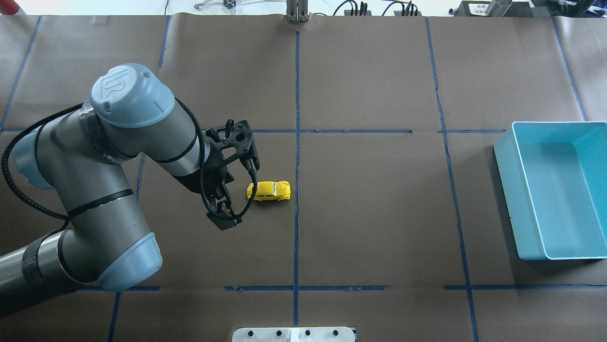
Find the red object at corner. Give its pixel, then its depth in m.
(7, 7), 1.141 m
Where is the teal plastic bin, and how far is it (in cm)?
(553, 174), 85.3 cm
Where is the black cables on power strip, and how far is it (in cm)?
(412, 10), 112.9 cm
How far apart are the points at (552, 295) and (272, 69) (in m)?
0.907
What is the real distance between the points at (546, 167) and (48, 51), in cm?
143.6
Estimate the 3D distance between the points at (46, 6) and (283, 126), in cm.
102.4
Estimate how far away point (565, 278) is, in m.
0.767
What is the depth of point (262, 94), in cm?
93.9
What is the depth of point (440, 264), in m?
0.779
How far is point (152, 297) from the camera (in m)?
0.746
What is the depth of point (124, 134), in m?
0.358
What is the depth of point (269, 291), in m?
0.757
